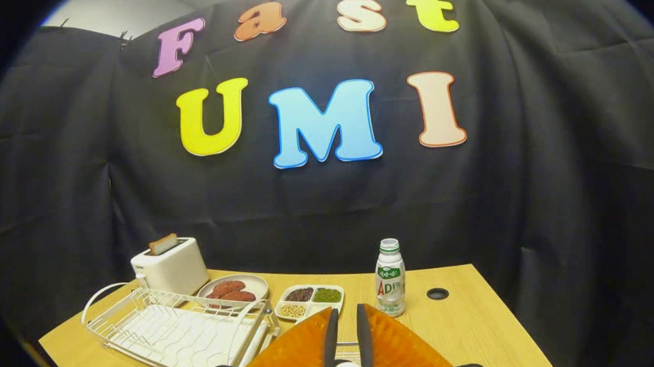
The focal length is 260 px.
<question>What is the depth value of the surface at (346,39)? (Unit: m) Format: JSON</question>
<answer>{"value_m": 0.767}</answer>
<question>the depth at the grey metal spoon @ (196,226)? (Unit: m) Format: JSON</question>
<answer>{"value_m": null}</answer>
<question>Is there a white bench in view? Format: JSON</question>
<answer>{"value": false}</answer>
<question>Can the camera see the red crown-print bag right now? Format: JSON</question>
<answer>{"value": false}</answer>
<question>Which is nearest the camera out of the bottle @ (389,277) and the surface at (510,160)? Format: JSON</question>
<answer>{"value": "bottle @ (389,277)"}</answer>
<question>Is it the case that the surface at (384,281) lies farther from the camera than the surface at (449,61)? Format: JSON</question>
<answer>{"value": false}</answer>
